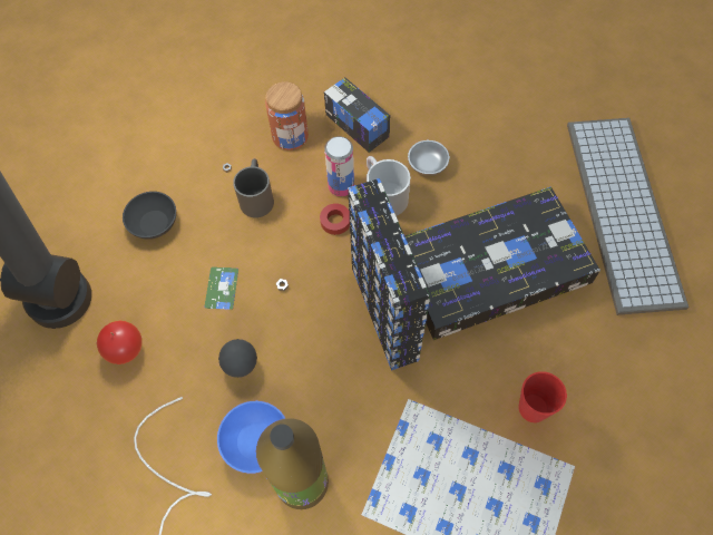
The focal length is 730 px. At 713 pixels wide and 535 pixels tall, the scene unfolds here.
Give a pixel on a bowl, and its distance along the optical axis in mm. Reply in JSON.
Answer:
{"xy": [245, 434], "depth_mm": 1246}

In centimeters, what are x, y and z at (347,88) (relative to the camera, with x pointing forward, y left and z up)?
(149.5, 1.9, 36.6)

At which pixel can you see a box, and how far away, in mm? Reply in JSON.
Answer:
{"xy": [499, 261], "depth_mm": 1331}

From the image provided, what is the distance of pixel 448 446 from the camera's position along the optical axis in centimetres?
123.4

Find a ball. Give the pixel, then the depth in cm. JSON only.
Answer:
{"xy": [237, 358], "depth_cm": 124.5}

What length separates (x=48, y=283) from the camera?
1242mm

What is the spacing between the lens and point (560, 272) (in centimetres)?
131.8

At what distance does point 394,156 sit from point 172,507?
79.2 cm

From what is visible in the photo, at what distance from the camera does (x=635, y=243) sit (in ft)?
4.55

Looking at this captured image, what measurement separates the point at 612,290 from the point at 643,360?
0.14m

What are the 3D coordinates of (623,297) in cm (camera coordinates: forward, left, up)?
(133.5, -48.8, -5.4)

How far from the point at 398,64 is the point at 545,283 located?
24.48 inches

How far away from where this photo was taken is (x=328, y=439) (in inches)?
48.96

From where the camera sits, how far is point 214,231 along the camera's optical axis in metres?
1.43

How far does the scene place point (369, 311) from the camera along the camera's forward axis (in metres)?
1.34

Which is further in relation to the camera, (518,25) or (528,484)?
(518,25)

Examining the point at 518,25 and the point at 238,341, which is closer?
the point at 238,341

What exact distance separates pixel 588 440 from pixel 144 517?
0.75 m

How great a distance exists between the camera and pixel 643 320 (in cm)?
133.2
